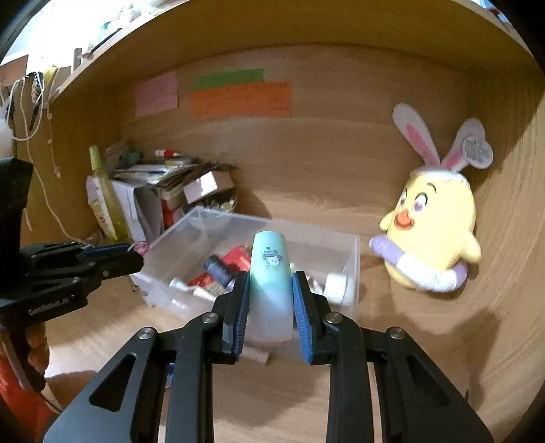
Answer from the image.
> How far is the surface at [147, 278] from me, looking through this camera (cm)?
About 20.3 centimetres from the camera.
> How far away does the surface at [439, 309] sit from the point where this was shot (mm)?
Approximately 219 millimetres.
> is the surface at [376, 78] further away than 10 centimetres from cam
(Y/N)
Y
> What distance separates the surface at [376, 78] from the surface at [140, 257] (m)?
Looks like 0.389 metres.
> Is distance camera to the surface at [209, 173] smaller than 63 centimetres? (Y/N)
Y
